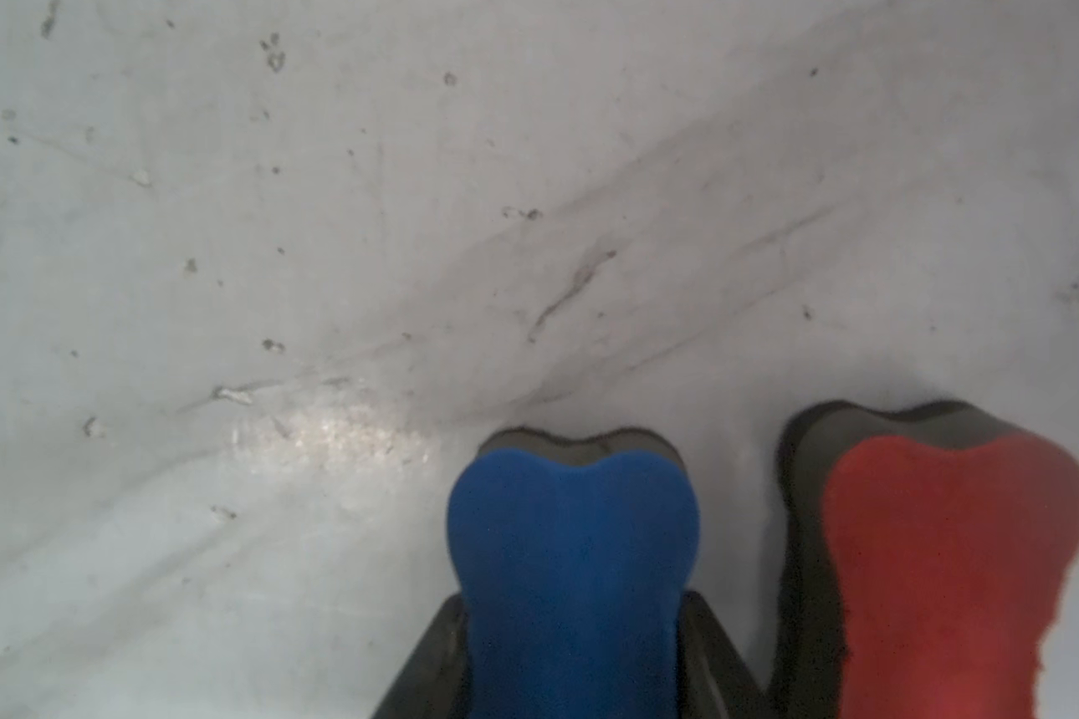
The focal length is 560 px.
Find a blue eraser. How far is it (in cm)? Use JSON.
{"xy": [574, 530], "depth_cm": 7.8}
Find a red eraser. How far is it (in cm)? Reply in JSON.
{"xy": [940, 582], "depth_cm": 7.8}
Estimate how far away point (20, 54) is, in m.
0.09
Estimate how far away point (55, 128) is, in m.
0.09
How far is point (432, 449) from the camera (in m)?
0.10
